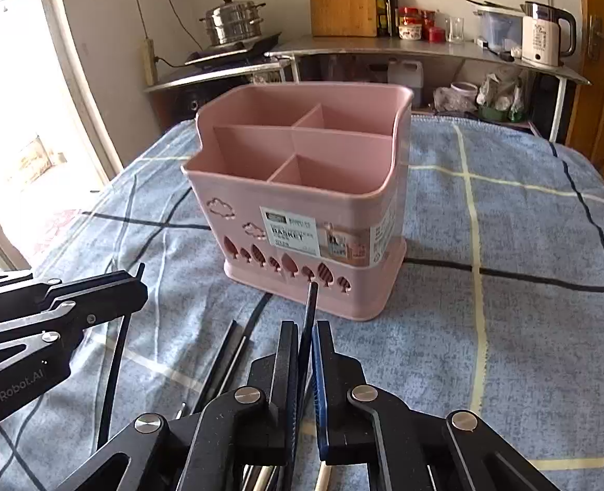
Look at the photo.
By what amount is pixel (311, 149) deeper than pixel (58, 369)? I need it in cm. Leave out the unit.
11.7
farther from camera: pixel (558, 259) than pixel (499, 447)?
Yes
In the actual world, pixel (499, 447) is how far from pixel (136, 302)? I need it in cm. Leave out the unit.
16.7
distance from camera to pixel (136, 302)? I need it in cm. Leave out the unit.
15.2
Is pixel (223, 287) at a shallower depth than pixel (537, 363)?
No
